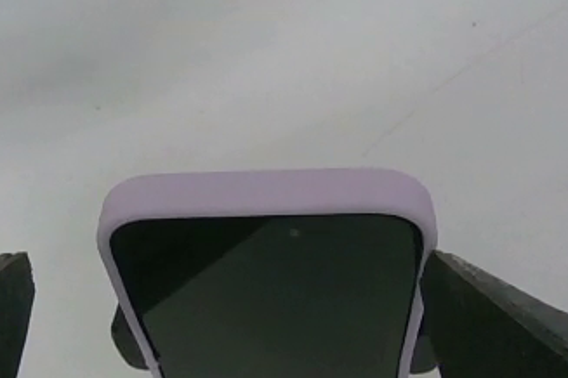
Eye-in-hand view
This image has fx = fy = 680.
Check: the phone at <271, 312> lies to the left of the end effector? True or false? False.
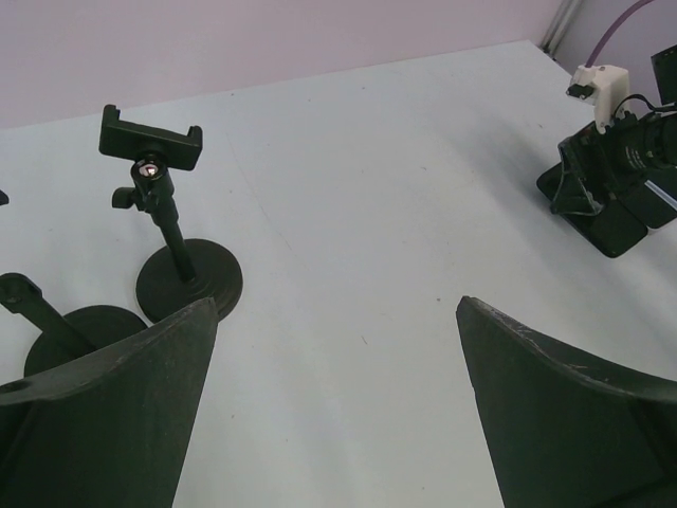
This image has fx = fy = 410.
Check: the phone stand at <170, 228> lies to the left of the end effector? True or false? True.
